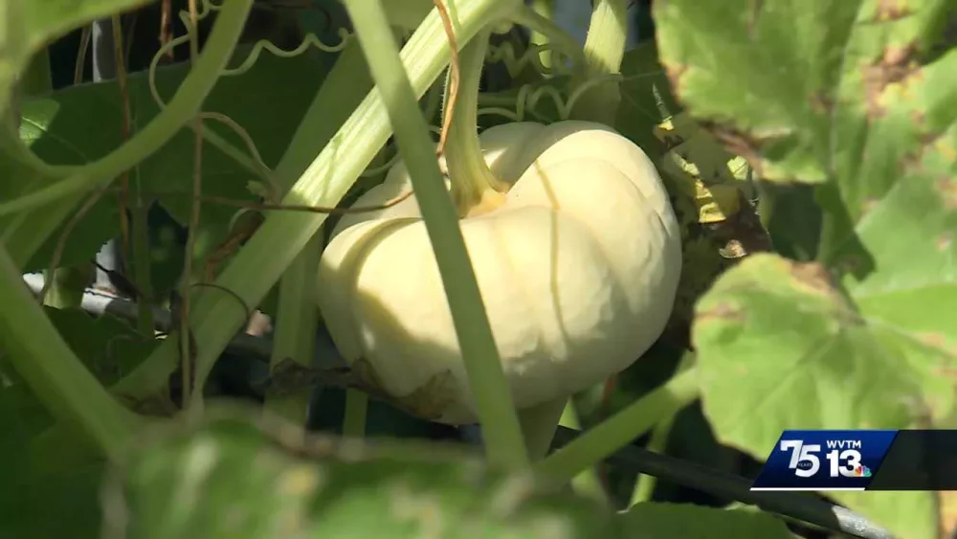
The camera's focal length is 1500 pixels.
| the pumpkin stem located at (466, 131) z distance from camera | 0.37 m |
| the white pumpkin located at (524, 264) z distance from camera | 0.35 m |
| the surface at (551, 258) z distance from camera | 0.35 m |
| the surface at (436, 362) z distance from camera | 0.35 m |
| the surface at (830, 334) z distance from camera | 0.32 m |
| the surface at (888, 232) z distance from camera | 0.34 m |
